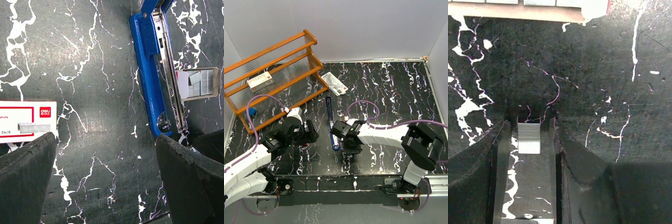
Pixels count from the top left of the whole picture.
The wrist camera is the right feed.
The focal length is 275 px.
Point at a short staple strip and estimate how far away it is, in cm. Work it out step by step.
Pixel: (530, 138)
Edges: (517, 138), (540, 138)
Apparent span = 540 - 517 = 23 px
Physical span ≈ 1.3 cm
Distance = focal length × physical span / apparent span = 275 × 1.3 / 23 = 15.5 cm
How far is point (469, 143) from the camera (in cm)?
15.9
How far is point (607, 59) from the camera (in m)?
0.13
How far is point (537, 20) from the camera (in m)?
0.12
